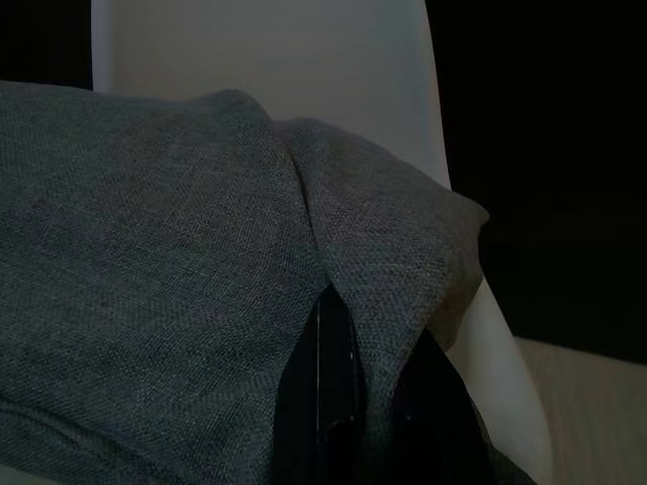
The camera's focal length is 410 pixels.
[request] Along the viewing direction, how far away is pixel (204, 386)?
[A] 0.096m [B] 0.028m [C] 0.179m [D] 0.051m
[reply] A
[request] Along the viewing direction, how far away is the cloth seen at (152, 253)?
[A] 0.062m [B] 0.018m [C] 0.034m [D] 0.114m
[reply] D
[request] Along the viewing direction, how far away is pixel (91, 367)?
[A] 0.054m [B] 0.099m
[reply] B
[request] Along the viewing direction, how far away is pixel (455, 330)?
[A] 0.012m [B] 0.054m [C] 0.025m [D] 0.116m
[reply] D
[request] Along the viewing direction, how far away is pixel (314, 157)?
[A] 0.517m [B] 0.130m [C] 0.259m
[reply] B
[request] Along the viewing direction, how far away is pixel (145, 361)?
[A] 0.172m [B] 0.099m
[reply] B
